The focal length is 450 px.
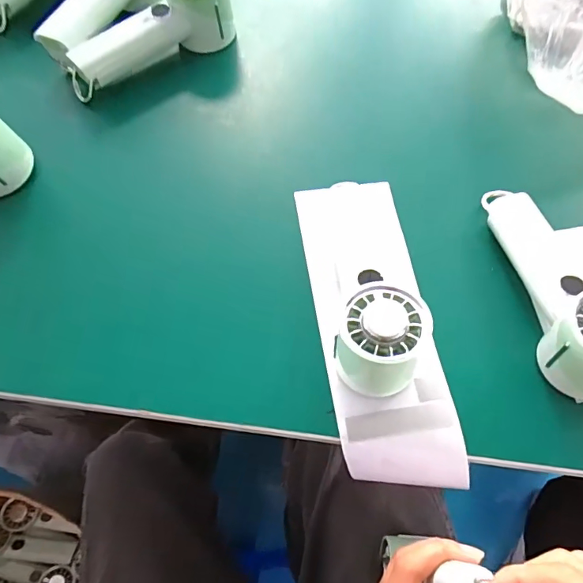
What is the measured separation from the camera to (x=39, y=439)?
3.022ft

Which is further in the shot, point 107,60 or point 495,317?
point 107,60

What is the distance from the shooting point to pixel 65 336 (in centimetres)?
64.2

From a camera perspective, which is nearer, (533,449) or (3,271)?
(533,449)

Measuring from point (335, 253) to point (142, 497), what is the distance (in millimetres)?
337

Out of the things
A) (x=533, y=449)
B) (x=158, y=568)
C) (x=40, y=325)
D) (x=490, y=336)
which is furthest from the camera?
(x=40, y=325)

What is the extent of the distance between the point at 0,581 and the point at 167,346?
1.976 ft

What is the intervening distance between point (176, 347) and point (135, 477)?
0.795ft

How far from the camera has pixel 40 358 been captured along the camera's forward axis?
60.4 cm

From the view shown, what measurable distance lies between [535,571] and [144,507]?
40.1 cm

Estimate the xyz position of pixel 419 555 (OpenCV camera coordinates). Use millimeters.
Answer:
(84, 173, 276)

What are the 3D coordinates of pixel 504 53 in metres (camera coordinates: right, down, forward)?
(0.253, -0.280, 0.530)

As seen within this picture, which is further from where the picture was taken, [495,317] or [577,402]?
[495,317]

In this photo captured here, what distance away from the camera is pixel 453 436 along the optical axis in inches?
12.55

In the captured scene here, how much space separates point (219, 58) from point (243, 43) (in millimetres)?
35

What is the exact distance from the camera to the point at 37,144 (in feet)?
1.508

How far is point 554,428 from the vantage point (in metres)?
0.321

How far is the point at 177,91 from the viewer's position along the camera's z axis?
522 mm

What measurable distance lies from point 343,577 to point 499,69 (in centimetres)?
57.7

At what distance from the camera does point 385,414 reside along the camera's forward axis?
328mm

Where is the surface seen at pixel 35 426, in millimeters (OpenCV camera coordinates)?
(-480, 258, 869)

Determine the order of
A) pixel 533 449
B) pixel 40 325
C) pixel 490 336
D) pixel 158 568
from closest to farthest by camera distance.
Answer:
pixel 533 449, pixel 490 336, pixel 158 568, pixel 40 325

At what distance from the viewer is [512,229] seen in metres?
0.374
